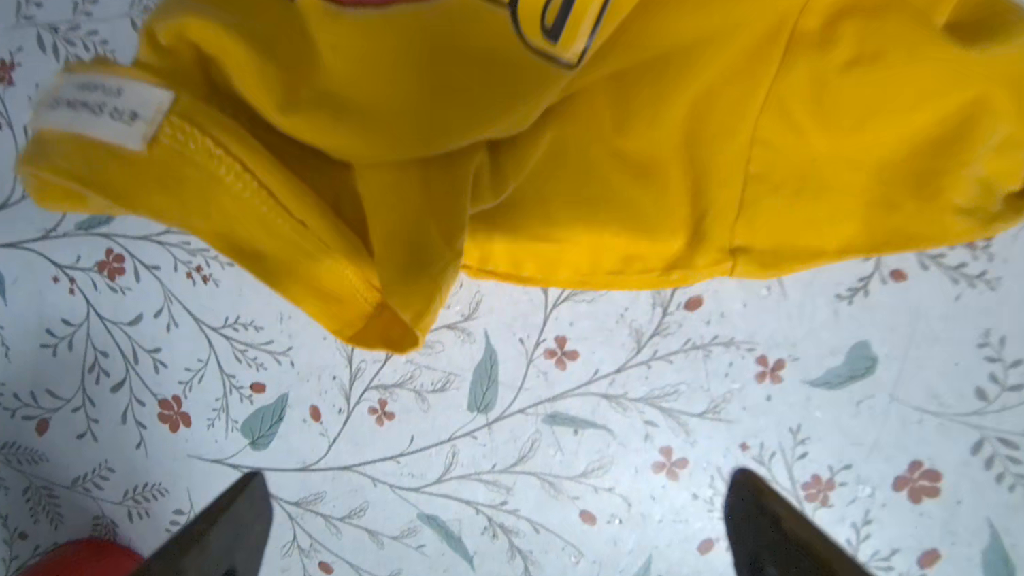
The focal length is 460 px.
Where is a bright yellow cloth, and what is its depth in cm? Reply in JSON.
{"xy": [774, 94], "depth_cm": 15.7}
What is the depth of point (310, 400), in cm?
21.6
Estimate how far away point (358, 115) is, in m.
0.13
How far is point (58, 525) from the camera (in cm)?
24.4
